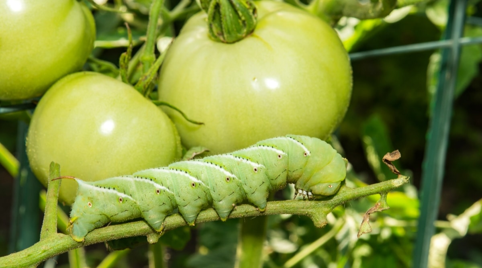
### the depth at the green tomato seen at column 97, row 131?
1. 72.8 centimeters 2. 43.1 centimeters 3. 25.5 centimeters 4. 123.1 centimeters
3.

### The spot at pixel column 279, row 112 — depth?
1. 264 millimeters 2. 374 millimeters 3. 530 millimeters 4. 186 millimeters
1.

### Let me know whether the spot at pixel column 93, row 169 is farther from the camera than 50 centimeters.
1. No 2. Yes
1.

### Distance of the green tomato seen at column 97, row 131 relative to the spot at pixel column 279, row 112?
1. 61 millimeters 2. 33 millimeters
1.

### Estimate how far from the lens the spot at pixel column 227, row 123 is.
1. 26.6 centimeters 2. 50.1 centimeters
1.

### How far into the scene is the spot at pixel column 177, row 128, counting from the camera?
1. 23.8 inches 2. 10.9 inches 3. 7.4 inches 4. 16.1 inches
2.

